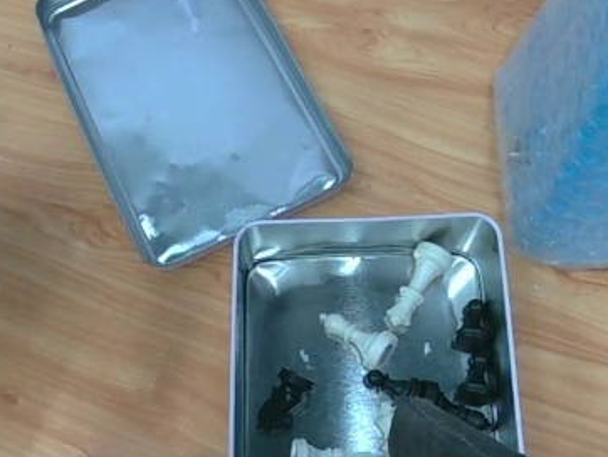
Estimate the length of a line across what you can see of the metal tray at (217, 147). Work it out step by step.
Real span ≈ 12.3 cm
Edge pixels: (88, 140), (287, 47)
Span in the image = √((287 - 88)² + (140 - 47)²) = 220 px
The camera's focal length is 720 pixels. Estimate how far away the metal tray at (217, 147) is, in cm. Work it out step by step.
Distance from the camera = focal length · real span / span in the image = 720 · 12.3 / 220 = 40.3 cm
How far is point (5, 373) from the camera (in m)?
0.372
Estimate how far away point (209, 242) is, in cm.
37.1
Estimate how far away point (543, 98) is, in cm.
30.2
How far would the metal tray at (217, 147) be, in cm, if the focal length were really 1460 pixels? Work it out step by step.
Distance from the camera = focal length · real span / span in the image = 1460 · 12.3 / 220 = 81.6 cm
